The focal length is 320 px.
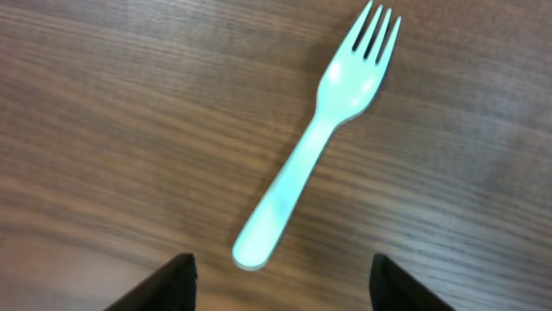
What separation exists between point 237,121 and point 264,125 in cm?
1.4

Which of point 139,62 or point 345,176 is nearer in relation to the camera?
point 139,62

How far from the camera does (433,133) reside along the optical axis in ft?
0.529

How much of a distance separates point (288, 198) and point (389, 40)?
0.094 meters

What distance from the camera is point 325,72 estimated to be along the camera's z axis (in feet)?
0.494

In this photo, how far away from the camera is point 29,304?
21.4 cm

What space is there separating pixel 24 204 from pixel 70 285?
0.062m

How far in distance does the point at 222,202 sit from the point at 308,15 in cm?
10.8

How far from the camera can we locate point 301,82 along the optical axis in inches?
6.03

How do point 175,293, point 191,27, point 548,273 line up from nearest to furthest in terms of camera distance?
point 175,293, point 191,27, point 548,273

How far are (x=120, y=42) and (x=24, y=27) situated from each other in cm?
4.3

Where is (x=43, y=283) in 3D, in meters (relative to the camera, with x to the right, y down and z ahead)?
(-0.152, 0.083, 0.206)

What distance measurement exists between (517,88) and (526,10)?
0.036 metres

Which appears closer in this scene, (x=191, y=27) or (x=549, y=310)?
(x=191, y=27)

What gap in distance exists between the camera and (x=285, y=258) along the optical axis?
0.194 metres

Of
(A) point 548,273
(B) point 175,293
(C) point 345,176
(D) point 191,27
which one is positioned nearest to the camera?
(B) point 175,293

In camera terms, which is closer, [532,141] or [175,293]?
[175,293]

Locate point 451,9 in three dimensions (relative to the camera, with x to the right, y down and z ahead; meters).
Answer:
(0.080, -0.066, 0.139)

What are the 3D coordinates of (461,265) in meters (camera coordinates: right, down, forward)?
(0.118, 0.070, 0.194)

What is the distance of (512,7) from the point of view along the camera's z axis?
13.8cm

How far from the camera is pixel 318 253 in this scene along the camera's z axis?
0.631ft

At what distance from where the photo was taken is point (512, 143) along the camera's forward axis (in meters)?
0.162

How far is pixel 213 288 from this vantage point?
0.205m
